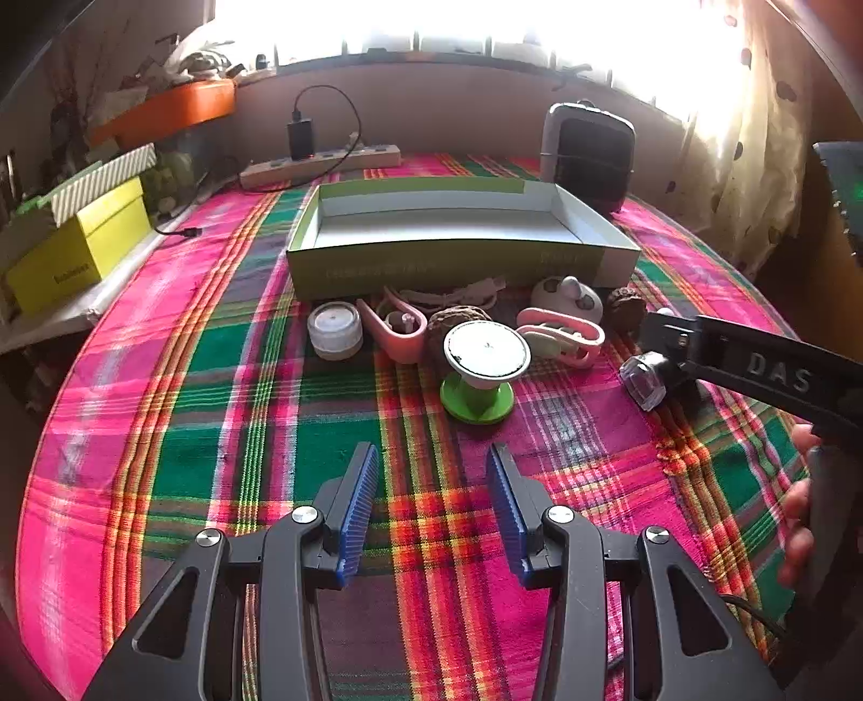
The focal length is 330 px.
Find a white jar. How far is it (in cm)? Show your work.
Location: (335, 330)
Edge pixels: (309, 336), (362, 326)
Span in the image = √((362 − 309)² + (336 − 326)²) = 54 px
Physical span ≈ 2.6 cm
Distance = focal length × physical span / span in the image = 330 × 2.6 / 54 = 15.9 cm
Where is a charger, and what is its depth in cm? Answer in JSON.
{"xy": [300, 140], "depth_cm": 39.3}
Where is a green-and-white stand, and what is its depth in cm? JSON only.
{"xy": [482, 371], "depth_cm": 11.8}
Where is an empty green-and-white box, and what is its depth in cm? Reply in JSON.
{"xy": [463, 259], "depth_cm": 18.5}
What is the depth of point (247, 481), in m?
0.12
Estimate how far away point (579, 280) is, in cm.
20.6
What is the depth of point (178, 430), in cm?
12.7
